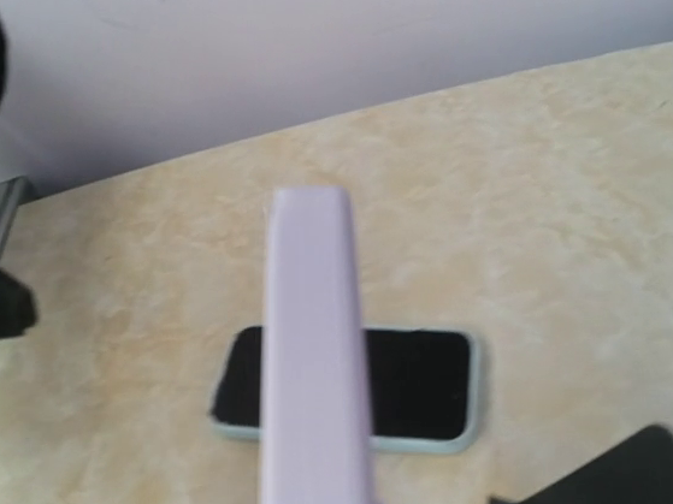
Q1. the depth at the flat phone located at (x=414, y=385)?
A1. The flat phone located at (x=414, y=385) sits about 32.9 centimeters away.

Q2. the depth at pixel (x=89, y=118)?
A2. Pixel (x=89, y=118) sits about 55.9 centimeters away.

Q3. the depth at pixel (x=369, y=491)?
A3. Pixel (x=369, y=491) sits about 6.2 centimeters away.

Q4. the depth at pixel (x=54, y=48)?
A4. Pixel (x=54, y=48) sits about 50.4 centimeters away.

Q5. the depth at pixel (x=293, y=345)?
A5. Pixel (x=293, y=345) sits about 7.1 centimeters away.

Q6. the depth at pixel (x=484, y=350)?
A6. Pixel (x=484, y=350) sits about 35.0 centimeters away.

